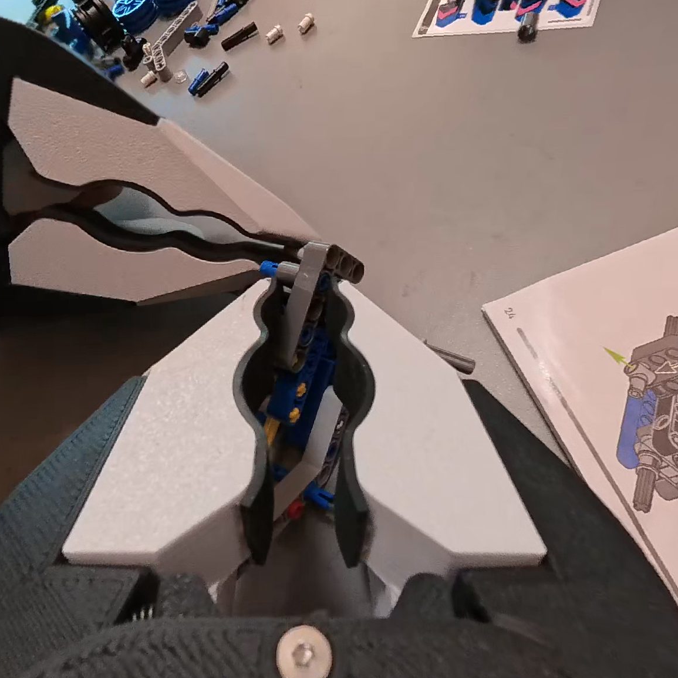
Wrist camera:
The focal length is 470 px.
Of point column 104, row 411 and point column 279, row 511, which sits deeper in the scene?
point column 279, row 511

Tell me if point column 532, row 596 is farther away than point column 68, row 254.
no

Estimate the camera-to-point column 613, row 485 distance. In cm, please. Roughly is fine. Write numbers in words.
thirteen centimetres

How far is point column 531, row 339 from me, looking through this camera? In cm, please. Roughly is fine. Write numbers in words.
fifteen centimetres

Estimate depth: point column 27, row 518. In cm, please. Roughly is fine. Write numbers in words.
six centimetres

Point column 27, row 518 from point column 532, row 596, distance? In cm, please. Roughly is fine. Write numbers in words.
seven centimetres

